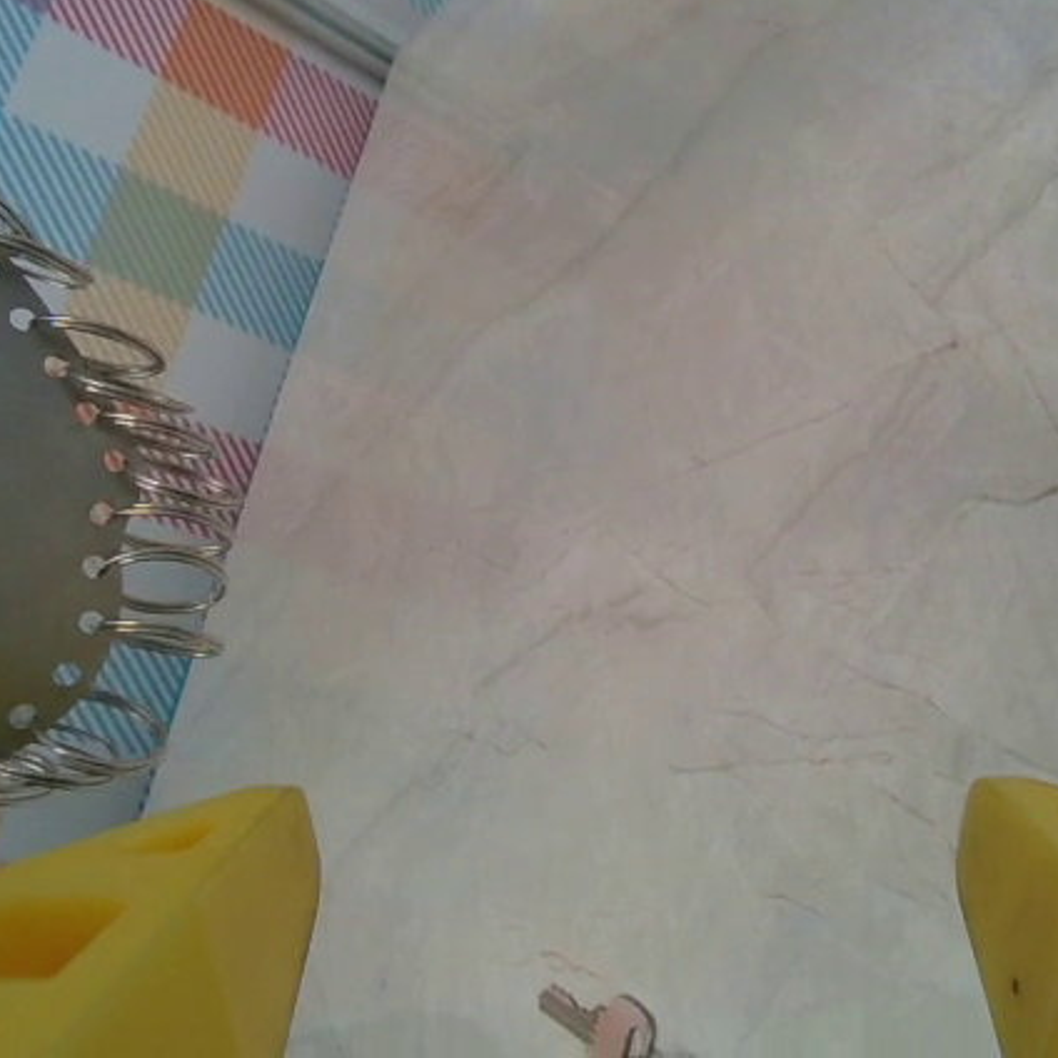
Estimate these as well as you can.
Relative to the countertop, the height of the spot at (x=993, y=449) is 0 centimeters.
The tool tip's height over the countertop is 14 centimeters.
